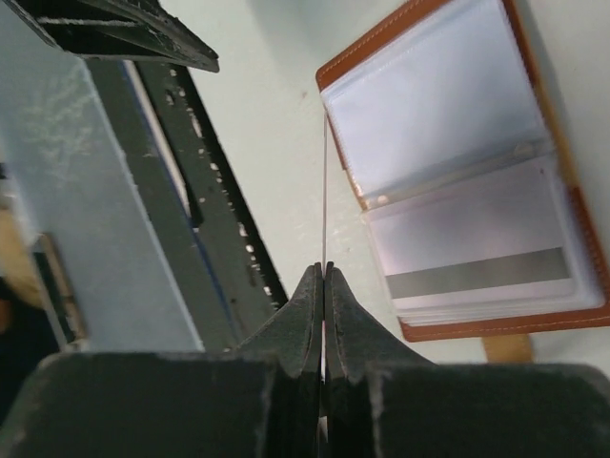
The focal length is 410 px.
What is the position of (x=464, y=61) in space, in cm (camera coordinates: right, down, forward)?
(6.6, -6.9, 16.6)

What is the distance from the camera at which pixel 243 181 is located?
0.295 metres

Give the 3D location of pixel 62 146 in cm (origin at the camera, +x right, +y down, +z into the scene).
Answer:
(-28.6, -9.8, 50.1)

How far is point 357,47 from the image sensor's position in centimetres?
20.7

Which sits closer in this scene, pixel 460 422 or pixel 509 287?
pixel 460 422

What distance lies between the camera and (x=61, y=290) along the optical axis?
0.608 m

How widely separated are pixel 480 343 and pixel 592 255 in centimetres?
7.0

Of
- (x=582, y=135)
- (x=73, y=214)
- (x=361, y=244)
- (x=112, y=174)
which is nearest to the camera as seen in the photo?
(x=582, y=135)

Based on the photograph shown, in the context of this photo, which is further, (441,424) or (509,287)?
(509,287)

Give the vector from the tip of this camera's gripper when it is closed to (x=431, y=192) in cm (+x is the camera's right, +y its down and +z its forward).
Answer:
(5.2, -3.4, 3.9)

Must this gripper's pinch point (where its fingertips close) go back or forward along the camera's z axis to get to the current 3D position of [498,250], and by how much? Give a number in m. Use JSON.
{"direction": "forward", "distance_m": 0.022}

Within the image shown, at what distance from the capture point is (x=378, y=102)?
0.200 m

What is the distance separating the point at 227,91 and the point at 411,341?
0.202 m

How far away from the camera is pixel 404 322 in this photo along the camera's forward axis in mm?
221

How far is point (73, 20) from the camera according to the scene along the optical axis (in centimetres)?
19.1

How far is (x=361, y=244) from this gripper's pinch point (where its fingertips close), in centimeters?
9.2

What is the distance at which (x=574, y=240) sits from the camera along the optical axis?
152 mm

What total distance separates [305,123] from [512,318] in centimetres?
15.3

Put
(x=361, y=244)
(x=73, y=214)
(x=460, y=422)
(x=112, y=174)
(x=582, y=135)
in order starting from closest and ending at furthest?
(x=460, y=422), (x=582, y=135), (x=361, y=244), (x=112, y=174), (x=73, y=214)

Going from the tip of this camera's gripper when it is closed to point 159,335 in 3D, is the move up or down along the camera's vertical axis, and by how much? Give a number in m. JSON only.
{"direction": "down", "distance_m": 0.095}

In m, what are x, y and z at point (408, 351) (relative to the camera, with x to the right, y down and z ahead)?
(0.020, 0.023, 0.076)

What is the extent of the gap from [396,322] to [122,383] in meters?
0.215

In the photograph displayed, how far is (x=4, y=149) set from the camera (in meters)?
0.661

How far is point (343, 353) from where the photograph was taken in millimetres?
74

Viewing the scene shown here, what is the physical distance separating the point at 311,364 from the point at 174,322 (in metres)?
0.371

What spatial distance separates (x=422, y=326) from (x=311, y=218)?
9.4 cm

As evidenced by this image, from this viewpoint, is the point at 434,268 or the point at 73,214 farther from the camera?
the point at 73,214
